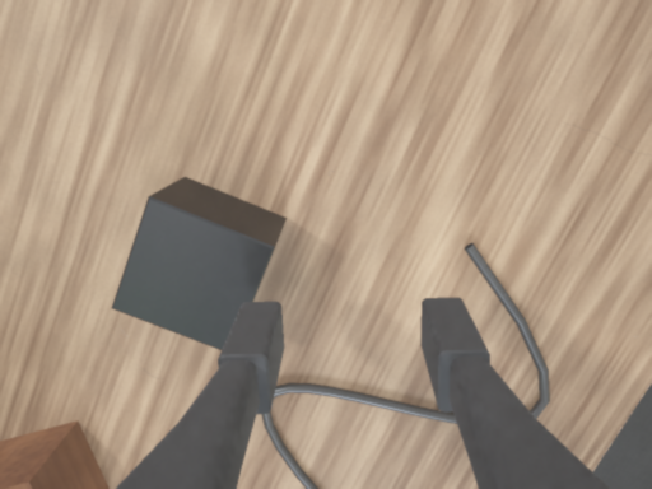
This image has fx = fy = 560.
[INFO] camera proximity the block @ (196, 260) vs point (209, 99): the block @ (196, 260)
[INFO] camera-nearest of point (577, 448) and point (427, 120): point (427, 120)
[INFO] how much farther point (538, 385) is than point (96, 7): 1.3 inches
[INFO] point (526, 17) depth: 7.2 inches
[INFO] point (339, 19) observed depth: 7.3 inches
[INFO] straight-line distance point (339, 19) to the block @ (196, 260): 3.6 inches
